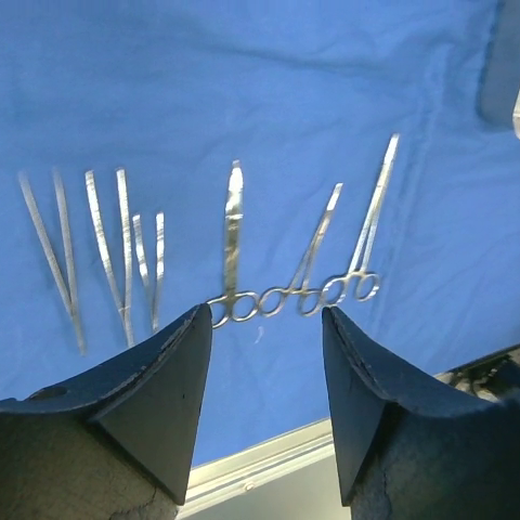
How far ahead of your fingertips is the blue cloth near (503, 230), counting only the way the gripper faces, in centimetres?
Around 26.0 cm
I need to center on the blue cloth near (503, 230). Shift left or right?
Right
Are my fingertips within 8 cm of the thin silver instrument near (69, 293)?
No
